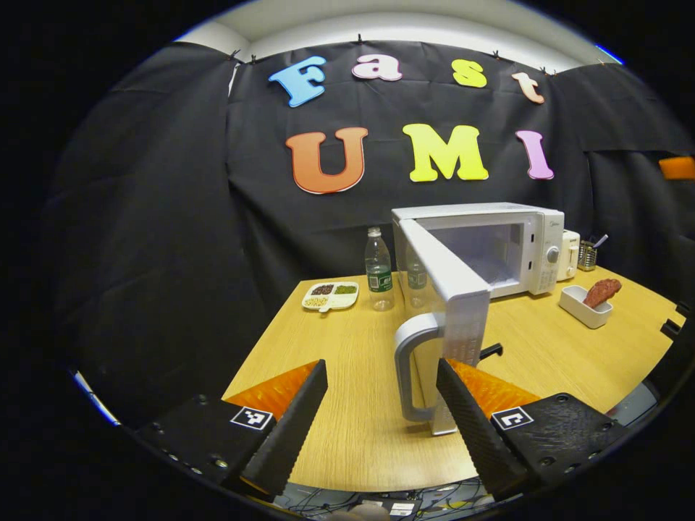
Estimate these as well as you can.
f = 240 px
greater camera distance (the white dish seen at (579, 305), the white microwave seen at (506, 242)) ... white microwave
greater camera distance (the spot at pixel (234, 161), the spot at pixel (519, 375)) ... spot at pixel (234, 161)
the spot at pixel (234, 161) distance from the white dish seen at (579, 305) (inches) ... 46.7
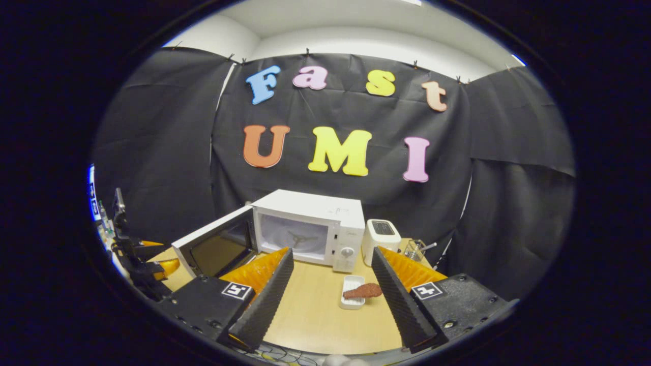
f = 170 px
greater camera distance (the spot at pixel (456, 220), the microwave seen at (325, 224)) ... spot at pixel (456, 220)
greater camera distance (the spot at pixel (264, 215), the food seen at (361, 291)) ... spot at pixel (264, 215)
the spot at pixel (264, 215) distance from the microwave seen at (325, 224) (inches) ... 10.0
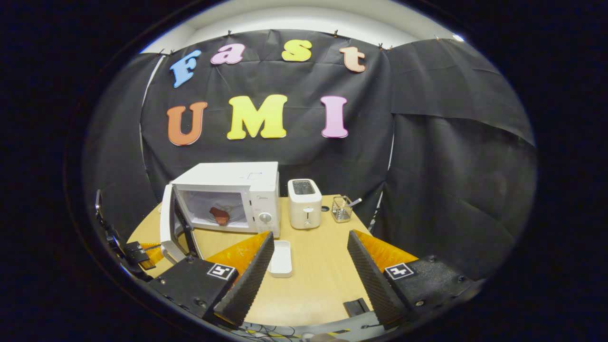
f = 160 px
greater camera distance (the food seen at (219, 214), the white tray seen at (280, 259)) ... food
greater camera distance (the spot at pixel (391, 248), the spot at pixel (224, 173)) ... spot at pixel (224, 173)
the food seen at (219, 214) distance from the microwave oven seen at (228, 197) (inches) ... 4.0
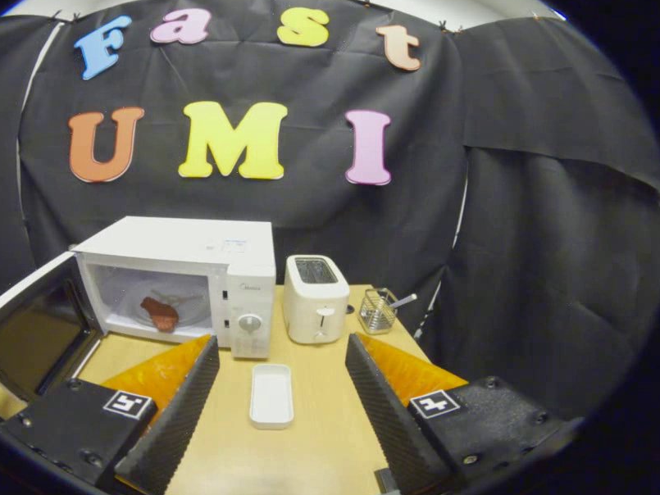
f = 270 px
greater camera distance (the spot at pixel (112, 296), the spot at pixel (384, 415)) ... spot at pixel (112, 296)
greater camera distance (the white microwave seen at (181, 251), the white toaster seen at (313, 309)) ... white toaster
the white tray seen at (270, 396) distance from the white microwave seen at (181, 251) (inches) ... 14.0
